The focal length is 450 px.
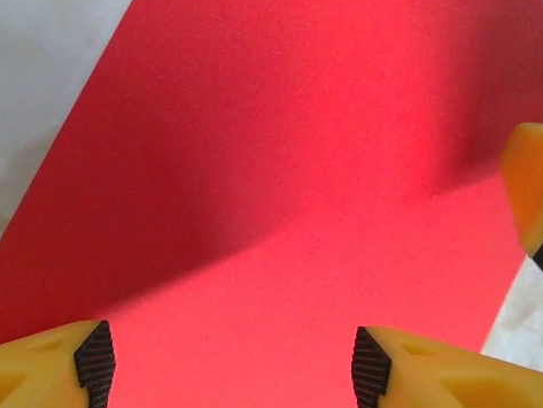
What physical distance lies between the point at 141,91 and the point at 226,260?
0.047 metres

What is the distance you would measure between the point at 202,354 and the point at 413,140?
91mm

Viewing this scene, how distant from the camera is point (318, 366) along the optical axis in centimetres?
14.6

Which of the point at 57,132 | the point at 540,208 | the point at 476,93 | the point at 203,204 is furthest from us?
the point at 476,93

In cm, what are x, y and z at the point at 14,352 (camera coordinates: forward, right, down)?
(7.3, -4.3, 2.5)

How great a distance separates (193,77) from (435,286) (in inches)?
4.93

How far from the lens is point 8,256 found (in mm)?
81

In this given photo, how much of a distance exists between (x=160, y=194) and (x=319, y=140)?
0.156ft

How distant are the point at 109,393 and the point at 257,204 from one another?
0.056m

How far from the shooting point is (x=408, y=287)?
16.5 centimetres

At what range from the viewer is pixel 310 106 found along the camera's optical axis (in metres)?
0.118

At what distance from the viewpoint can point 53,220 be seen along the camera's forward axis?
0.277 ft

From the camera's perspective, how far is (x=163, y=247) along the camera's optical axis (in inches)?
3.98

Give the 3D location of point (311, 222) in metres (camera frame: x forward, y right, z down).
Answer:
(0.129, 0.011, 0.005)

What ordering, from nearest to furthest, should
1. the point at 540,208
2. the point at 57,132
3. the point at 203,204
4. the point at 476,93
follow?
the point at 57,132
the point at 203,204
the point at 540,208
the point at 476,93

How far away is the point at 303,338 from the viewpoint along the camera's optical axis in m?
0.138

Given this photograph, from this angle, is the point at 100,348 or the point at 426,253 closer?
the point at 100,348

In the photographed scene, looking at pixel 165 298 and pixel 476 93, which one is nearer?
pixel 165 298

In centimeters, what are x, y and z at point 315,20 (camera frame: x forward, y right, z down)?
(11.1, 1.1, -4.6)

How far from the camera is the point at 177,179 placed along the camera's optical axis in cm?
9.9

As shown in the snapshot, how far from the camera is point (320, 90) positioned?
4.67 inches

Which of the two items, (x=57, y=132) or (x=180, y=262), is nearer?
(x=57, y=132)

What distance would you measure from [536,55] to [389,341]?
0.147m
